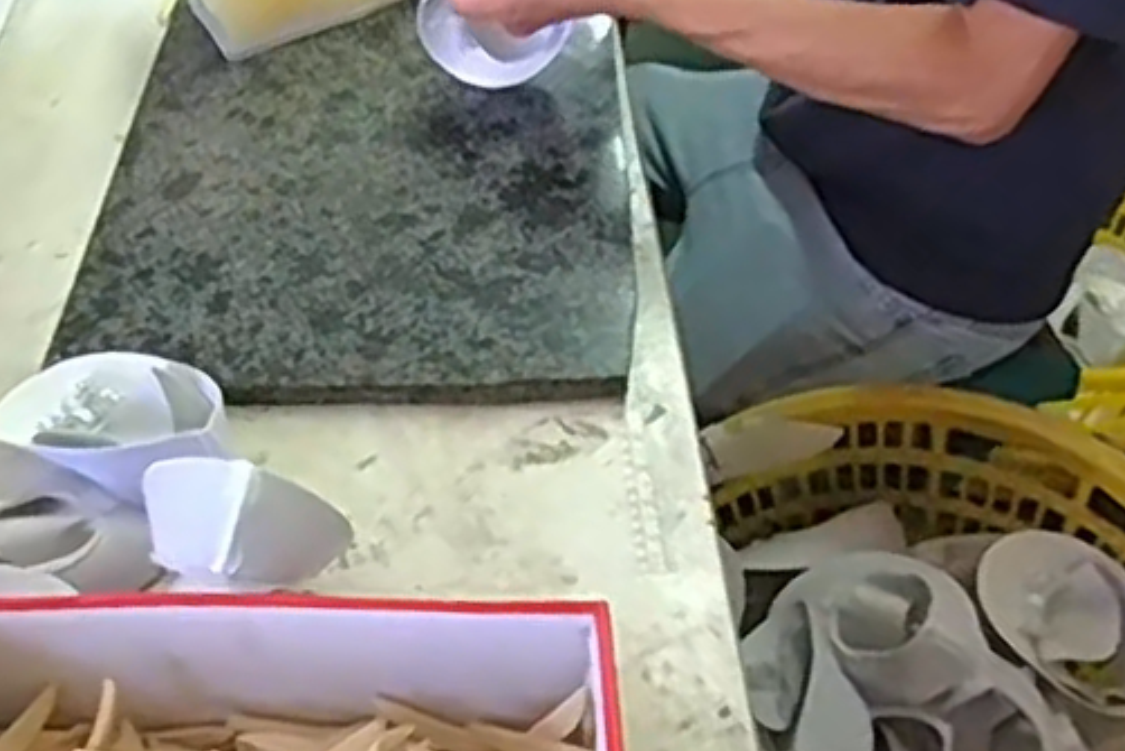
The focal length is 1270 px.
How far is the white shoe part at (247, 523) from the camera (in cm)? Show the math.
Edge pixels: (148, 523), (349, 523)
Physical size ≈ 9.2 cm
Size in the image = 349 − 148 = 201 px
Depth = focal length × physical size / size in the image = 1270 × 9.2 / 201 = 58.1 cm
